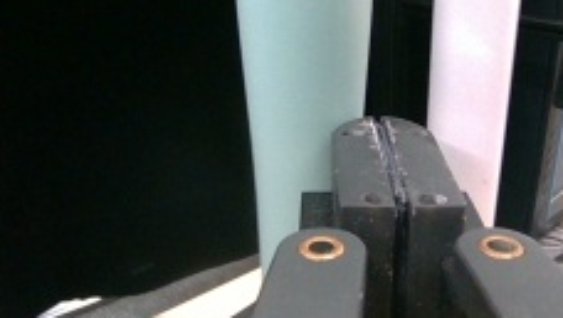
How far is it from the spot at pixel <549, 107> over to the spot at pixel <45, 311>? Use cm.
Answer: ~136.0 cm
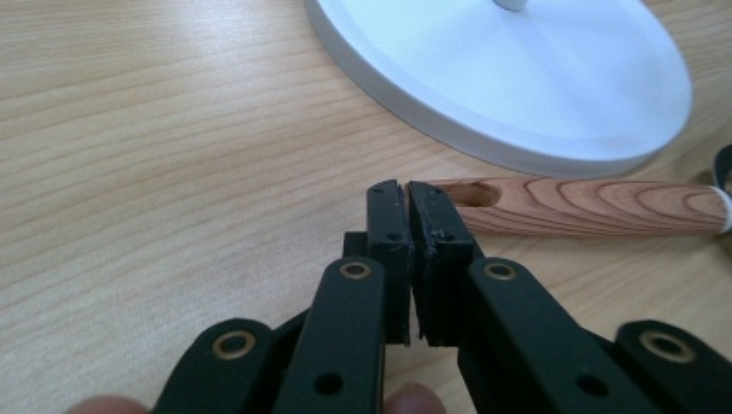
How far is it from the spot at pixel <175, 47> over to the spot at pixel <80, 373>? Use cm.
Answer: ~11.3 cm
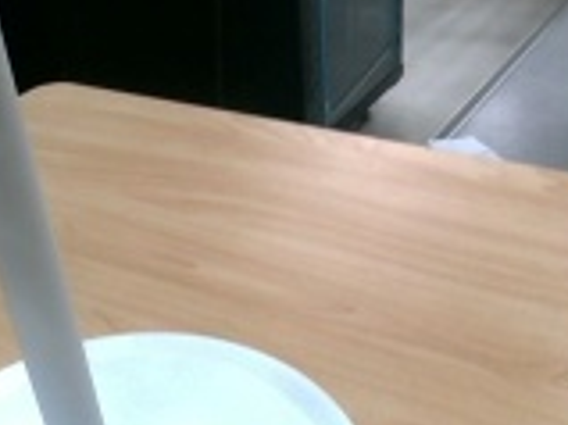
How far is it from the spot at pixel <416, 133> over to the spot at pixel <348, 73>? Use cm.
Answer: ~25.9 cm
